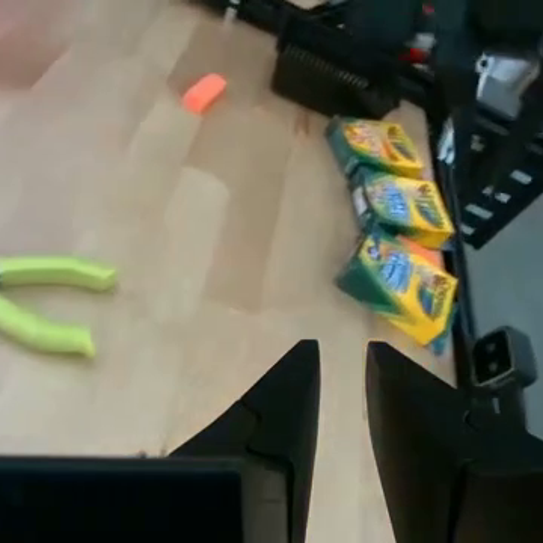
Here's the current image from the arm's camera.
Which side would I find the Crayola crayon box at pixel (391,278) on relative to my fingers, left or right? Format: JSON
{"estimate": "right"}
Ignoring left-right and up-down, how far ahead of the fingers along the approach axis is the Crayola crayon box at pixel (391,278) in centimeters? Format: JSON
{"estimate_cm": 30.7}
